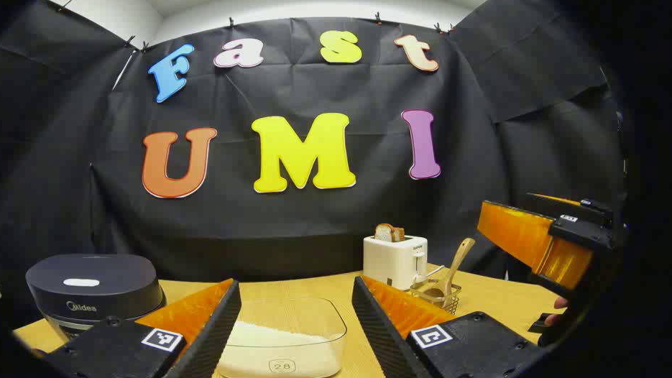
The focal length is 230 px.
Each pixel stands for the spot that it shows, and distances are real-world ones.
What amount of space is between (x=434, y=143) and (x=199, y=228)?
3.038 feet

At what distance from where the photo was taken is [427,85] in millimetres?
820

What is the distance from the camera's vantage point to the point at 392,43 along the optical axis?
840 mm

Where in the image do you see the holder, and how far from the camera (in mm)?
[439,294], 335 mm

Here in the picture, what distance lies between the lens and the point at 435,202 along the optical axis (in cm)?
80.4

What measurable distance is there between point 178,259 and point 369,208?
701 millimetres

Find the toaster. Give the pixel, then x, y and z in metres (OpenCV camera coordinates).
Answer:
[394, 261], at (0.159, 0.211, 0.554)

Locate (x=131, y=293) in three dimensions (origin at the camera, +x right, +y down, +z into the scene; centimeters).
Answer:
(-24.2, 15.3, 16.5)

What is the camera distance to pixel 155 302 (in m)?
0.202

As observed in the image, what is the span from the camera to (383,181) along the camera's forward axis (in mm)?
765

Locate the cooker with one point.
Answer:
[92, 290]

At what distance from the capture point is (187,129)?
0.714m

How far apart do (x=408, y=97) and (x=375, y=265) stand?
705 millimetres

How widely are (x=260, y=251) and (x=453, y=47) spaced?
1413 mm

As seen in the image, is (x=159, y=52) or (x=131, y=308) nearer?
(x=131, y=308)

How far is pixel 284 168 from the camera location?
2.445 feet

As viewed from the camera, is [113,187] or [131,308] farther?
[113,187]

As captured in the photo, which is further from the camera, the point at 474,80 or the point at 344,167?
the point at 474,80

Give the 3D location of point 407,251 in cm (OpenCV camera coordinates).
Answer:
(18.4, 17.6, 53.7)

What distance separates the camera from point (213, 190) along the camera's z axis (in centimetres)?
69.5
